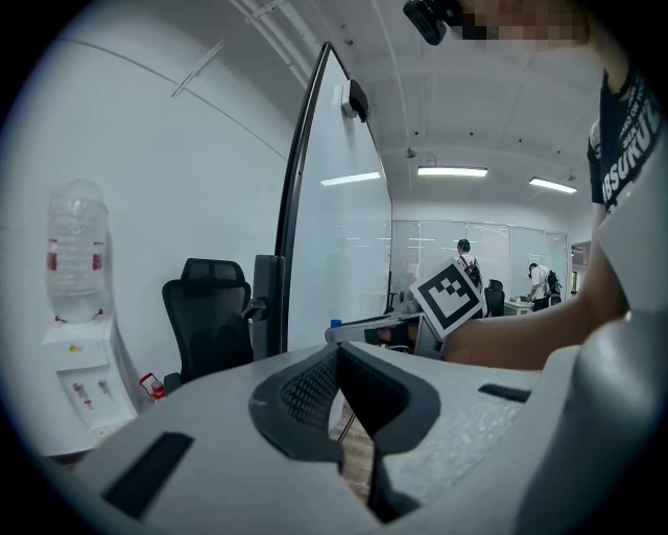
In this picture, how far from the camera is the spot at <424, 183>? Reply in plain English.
In this image, the depth of the spot at <424, 183> is roughly 3.152 m.
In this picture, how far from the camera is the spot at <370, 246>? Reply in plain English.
In this image, the depth of the spot at <370, 246> is roughly 0.576 m.
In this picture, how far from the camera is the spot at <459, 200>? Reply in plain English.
In this image, the depth of the spot at <459, 200> is roughly 2.875 m.
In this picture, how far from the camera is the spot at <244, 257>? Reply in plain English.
In this image, the depth of the spot at <244, 257> is roughly 1.116 m.
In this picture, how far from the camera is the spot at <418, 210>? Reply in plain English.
In this image, the depth of the spot at <418, 210> is roughly 3.244 m.
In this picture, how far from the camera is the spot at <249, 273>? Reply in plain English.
In this image, the depth of the spot at <249, 273> is roughly 1.170 m.
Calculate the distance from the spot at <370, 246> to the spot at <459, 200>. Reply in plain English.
The spot at <370, 246> and the spot at <459, 200> sit about 3.826 m from each other.
